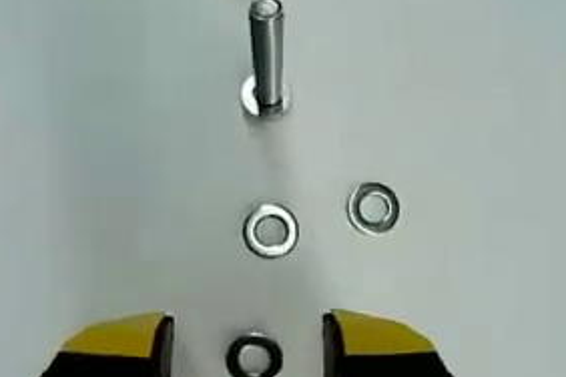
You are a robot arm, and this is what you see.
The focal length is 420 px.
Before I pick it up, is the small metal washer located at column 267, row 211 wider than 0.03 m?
Nope
